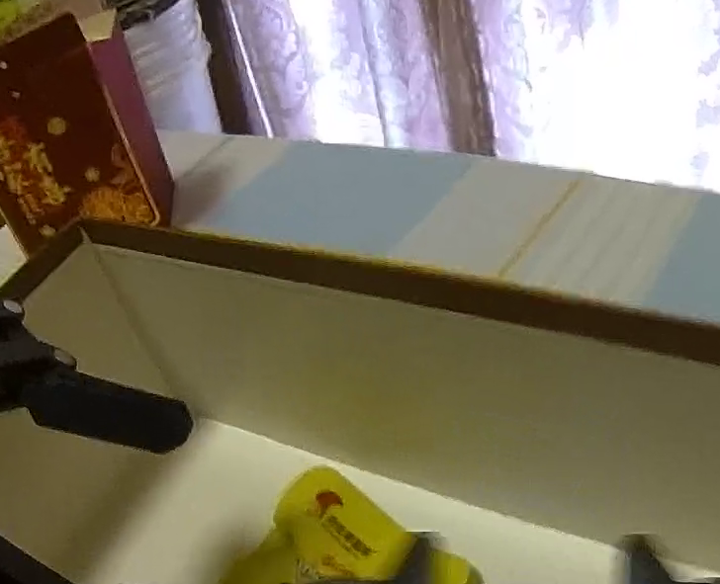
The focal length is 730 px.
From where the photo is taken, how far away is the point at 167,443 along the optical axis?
22.8 cm

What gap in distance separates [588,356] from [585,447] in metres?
0.040

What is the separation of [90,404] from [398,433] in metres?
0.110

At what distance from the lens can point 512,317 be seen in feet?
0.627

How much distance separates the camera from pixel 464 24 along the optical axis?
49.30 inches

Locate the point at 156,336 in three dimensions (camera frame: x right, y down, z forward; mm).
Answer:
(-90, 18, 318)

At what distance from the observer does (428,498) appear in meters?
0.279

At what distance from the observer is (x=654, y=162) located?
1.299 meters

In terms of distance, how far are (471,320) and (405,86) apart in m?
1.310

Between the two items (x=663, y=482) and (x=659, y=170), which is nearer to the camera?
(x=663, y=482)

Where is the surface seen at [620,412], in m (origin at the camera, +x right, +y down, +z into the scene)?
(0.071, 0.033, 0.191)

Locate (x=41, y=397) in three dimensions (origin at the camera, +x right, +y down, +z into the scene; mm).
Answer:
(-94, 28, 200)

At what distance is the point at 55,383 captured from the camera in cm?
20.2

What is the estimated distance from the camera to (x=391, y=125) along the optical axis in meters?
1.501

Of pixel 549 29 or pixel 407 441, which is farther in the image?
pixel 549 29

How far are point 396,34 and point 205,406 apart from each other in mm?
1174

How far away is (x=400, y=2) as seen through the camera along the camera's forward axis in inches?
52.13

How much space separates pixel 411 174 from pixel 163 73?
1109 millimetres

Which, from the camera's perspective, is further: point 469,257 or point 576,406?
point 469,257

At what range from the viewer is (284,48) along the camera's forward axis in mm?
1549

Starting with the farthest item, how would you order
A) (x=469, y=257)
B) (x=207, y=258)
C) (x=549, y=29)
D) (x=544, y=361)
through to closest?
(x=549, y=29), (x=469, y=257), (x=207, y=258), (x=544, y=361)

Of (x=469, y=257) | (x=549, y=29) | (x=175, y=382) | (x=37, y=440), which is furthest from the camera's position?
(x=549, y=29)
